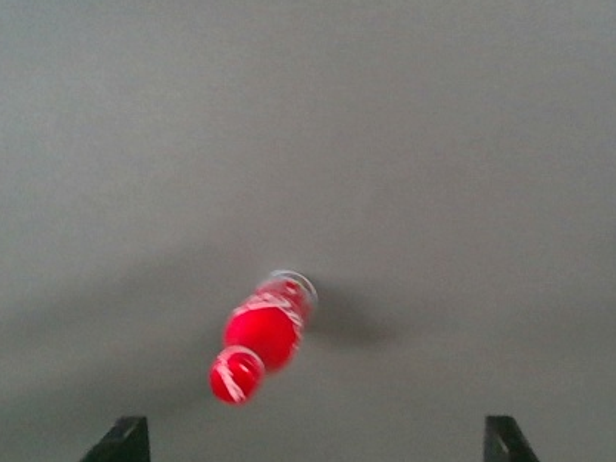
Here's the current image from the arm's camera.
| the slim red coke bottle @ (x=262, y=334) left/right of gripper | left |
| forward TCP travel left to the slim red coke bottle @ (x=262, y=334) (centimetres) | 21.1 |
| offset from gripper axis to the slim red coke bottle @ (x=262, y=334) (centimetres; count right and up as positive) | (-4.6, -4.1) |
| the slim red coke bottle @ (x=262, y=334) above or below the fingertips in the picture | above |
